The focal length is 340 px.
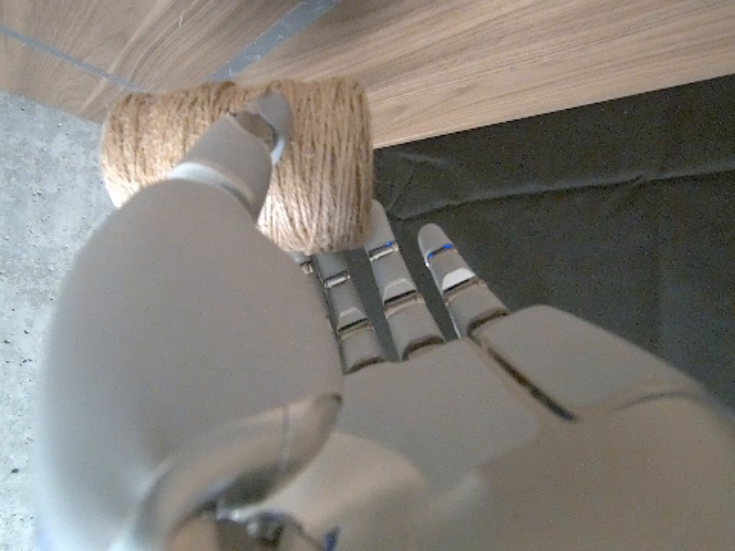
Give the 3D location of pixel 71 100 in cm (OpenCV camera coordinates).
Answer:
(-47.2, -25.7, 49.0)

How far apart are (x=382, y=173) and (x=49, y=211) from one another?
1.906ft

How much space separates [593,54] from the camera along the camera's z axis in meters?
0.318

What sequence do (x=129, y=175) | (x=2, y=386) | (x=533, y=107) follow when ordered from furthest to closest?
(x=2, y=386) → (x=533, y=107) → (x=129, y=175)

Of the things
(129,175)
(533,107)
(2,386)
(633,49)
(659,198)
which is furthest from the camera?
(2,386)

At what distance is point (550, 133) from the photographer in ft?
1.346

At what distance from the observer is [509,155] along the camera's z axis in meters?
0.437

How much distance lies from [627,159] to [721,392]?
0.198 metres

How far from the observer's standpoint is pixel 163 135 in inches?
4.64

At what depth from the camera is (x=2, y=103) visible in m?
0.475

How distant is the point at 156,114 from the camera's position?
0.394 ft

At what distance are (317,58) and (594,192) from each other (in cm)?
30.6

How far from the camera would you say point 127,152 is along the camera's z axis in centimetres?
11.8

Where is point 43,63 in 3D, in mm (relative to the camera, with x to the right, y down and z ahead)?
(-414, -250, 390)

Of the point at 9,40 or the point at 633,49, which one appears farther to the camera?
the point at 9,40

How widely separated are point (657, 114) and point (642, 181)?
0.189ft

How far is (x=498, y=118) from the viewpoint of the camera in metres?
0.437

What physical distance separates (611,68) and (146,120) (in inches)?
15.01

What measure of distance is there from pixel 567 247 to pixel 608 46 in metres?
0.164

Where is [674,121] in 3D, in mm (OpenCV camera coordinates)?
(270, -126, 347)

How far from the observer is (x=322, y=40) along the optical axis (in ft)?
1.057

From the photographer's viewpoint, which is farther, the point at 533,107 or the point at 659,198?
the point at 533,107
